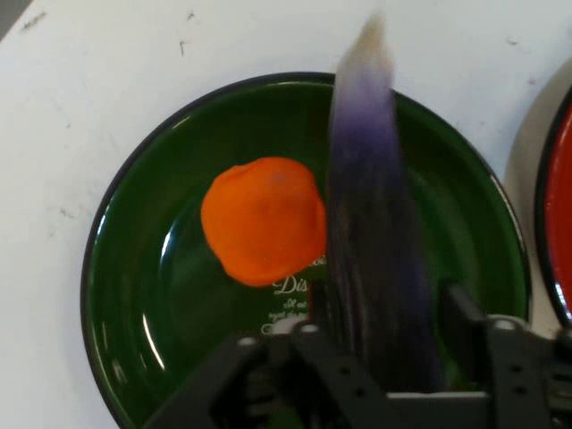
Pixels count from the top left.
Distance of the spot at (x=374, y=37) from the lens (centimetres)?
31.5

The green plate located at (x=133, y=295) or the spot at (x=281, y=268): which one is nearer the camera?
spot at (x=281, y=268)

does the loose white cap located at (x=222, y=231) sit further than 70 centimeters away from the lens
Loose white cap not found

